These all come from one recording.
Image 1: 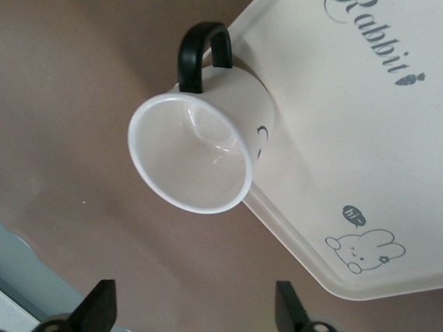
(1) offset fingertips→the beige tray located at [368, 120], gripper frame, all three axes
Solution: 130 millimeters right, 106 millimeters up, 79 millimeters forward.
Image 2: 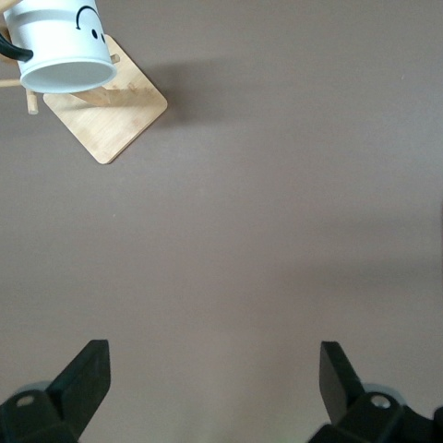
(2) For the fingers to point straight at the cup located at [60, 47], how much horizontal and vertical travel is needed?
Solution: 155 millimeters left, 213 millimeters up.
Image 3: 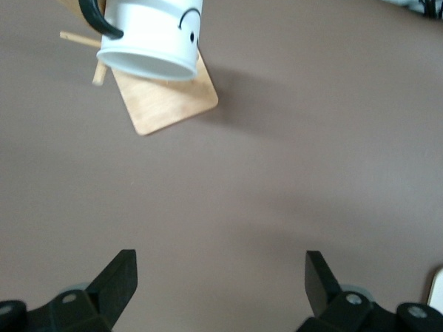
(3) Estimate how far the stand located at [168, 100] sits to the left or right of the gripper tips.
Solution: 119 millimeters left.
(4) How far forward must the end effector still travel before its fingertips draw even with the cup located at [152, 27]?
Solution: 91 millimeters.
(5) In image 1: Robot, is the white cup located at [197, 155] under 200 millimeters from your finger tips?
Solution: Yes.
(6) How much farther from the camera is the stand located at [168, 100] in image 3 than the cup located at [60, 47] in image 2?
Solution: 192 millimeters.
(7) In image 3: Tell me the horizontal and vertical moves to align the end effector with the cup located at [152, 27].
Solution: 63 millimeters left, 165 millimeters up.
